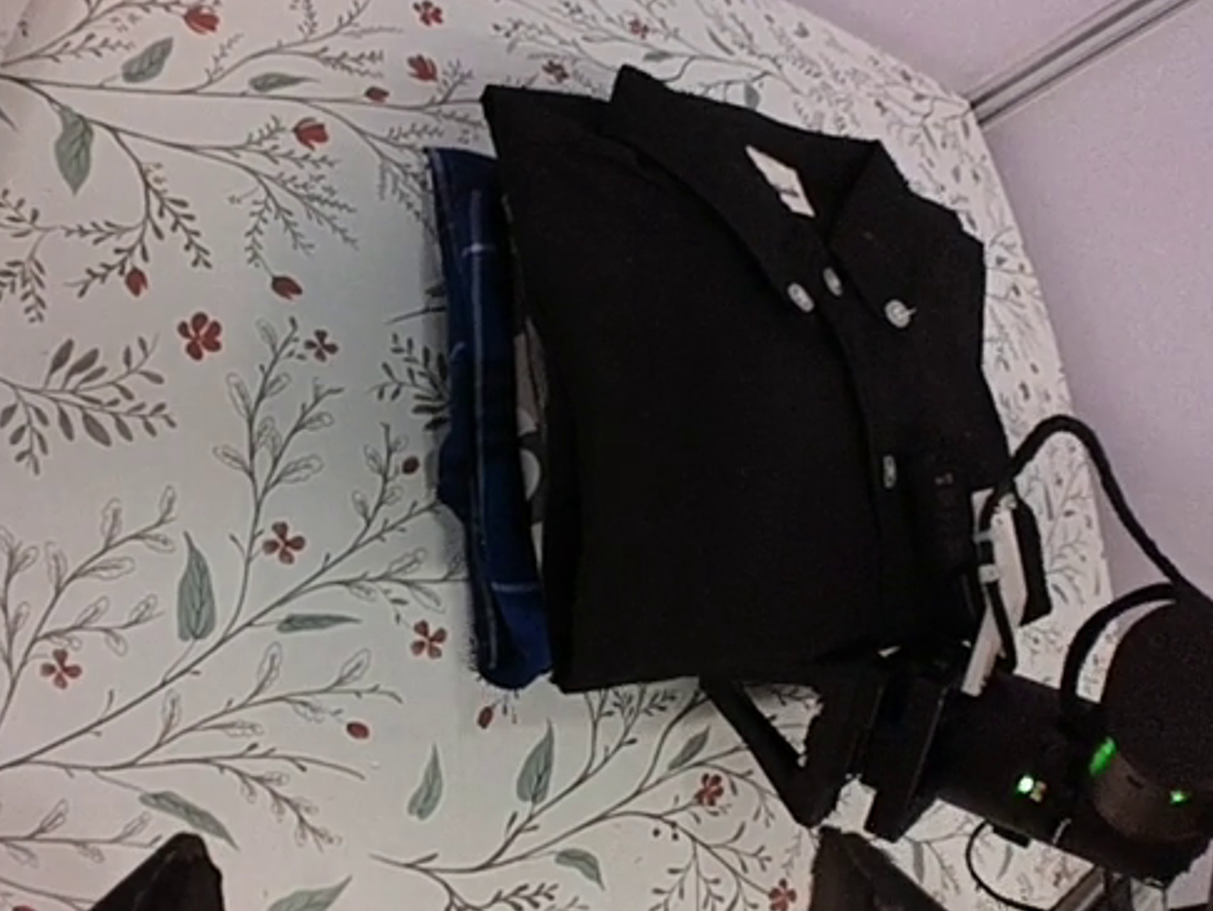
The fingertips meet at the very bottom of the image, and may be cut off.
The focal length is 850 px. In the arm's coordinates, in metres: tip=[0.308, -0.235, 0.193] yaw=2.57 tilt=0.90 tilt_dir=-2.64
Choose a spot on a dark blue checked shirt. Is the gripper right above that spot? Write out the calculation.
Dark blue checked shirt: at (480, 453)
Where the gripper would land: (217, 772)
Error right in the picture ≈ 0.085 m
Error up in the picture ≈ 0.116 m
Picture right, in the arm's axes = (cos(yaw), sin(yaw)) = (cos(2.57), sin(2.57)) = (-0.841, 0.541)
Picture up, in the arm's axes = (-sin(yaw), cos(yaw)) = (-0.541, -0.841)
Move = error right * picture right + error up * picture up = 0.085 * (-0.841, 0.541) + 0.116 * (-0.541, -0.841) = (-0.134, -0.052) m
Goal = tip + move = (0.308, -0.235) + (-0.134, -0.052) = (0.174, -0.287) m
Distance to move = sqrt((-0.134)^2 + (-0.052)^2) = 0.144 m
Lined up (within 0.02 m)? 0.144 >= 0.02, so no
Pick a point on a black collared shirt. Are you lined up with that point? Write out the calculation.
Black collared shirt: at (774, 420)
Where the gripper would land: (217, 772)
Error right in the picture ≈ 0.157 m
Error up in the picture ≈ 0.118 m
Picture right, in the arm's axes = (cos(yaw), sin(yaw)) = (cos(2.57), sin(2.57)) = (-0.841, 0.541)
Picture up, in the arm's axes = (-sin(yaw), cos(yaw)) = (-0.541, -0.841)
Move = error right * picture right + error up * picture up = 0.157 * (-0.841, 0.541) + 0.118 * (-0.541, -0.841) = (-0.196, -0.014) m
Goal = tip + move = (0.308, -0.235) + (-0.196, -0.014) = (0.112, -0.249) m
Distance to move = sqrt((-0.196)^2 + (-0.014)^2) = 0.196 m
Lined up (within 0.02 m)? 0.196 >= 0.02, so no
